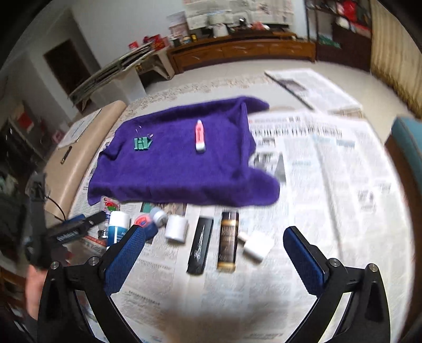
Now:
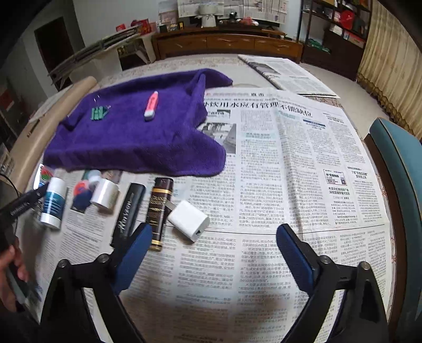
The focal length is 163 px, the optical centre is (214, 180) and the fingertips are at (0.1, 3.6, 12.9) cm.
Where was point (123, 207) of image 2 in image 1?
[195, 238]
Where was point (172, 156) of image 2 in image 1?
[237, 192]
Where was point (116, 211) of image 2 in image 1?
[188, 241]
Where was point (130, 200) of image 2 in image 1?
[202, 233]
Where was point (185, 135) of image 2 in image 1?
[247, 175]
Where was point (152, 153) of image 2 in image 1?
[220, 190]
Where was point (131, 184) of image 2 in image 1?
[199, 217]
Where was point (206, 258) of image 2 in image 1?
[270, 273]
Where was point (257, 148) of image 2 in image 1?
[302, 176]
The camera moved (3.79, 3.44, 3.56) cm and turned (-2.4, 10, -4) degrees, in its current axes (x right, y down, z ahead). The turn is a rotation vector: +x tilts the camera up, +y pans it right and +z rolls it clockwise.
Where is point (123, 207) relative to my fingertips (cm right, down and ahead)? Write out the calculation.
Match in image 1: (195, 238)
Lens distortion: too large to triangulate
Depth by eye ~ 15.8 cm
Right of the camera ~ -10.1 cm
Down from the camera ~ 3.0 cm
From the fingertips = (right, down, depth) - fingertips = (-10.1, 3.0, 15.8) - (0.1, 3.6, 12.9) = (-10.2, -0.6, 2.9) cm
Would closing now pinch that exact spot? no
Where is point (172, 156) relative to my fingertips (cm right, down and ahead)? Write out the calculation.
Match in image 1: (237, 192)
Lens distortion: small
Corrected for the turn = (237, 192) rotated by (2.4, -10, 4) degrees = (208, 186)
Parallax in x = 208 - 172 = 36 px
Pixels from centre = 208 - 214 = -6 px
Depth = (focal length * move right - pixels from centre * move ahead) / parallax = (163 * 3.79 - (-6) * 3.56) / 36 = (617.77 - (-21.36)) / 36 = 639.13 / 36 = 17.8 cm
Right of the camera = (x - centre x) * depth / focal length = (172 - 214) * 17.8 / 163 = -4.6 cm
Down from the camera = (y - centre y) * depth / focal length = (156 - 180) * 17.8 / 163 = -2.6 cm
From the fingertips = (right, down, depth) - fingertips = (-4.6, -2.6, 17.8) - (0.1, 3.6, 12.9) = (-4.7, -6.2, 4.9) cm
Would closing now pinch that exact spot? no
